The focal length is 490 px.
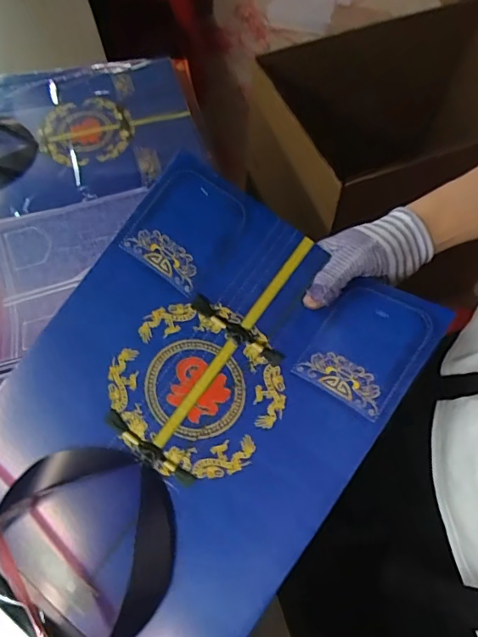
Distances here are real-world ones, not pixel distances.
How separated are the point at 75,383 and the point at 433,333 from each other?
0.976 ft

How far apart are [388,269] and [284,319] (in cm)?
9.8

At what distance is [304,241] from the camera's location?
0.439m

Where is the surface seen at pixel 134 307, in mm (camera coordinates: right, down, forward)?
(-94, -10, 433)

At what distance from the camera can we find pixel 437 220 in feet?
1.416

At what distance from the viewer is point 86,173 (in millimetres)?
712

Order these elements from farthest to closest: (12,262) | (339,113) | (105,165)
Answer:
(339,113) → (105,165) → (12,262)

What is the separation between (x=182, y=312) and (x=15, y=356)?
0.217 meters

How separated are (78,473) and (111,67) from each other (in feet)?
2.454

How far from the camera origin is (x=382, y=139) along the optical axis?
143.6 cm

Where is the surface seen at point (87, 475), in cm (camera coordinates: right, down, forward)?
(-12.5, 12.9, 39.8)

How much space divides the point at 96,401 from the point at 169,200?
190 mm

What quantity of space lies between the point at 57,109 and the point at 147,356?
22.26 inches

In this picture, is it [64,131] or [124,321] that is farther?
[64,131]

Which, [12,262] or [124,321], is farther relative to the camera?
[12,262]

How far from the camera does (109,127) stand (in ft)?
2.524

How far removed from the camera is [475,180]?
1.403 feet

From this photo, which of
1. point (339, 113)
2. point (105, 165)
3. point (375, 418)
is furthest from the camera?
point (339, 113)

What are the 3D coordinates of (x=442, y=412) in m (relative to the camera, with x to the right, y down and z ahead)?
(0.167, 0.078, 0.428)

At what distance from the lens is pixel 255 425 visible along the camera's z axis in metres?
0.414

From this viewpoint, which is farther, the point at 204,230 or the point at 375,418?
the point at 204,230

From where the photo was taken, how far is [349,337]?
0.423 metres

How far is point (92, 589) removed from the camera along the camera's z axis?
38.2 cm
